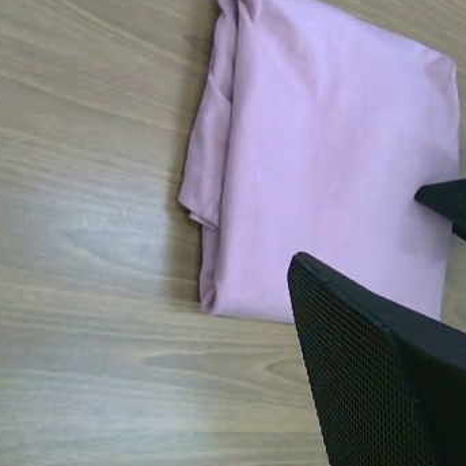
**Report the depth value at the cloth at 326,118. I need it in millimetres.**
around 377 millimeters

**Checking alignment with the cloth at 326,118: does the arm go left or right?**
right

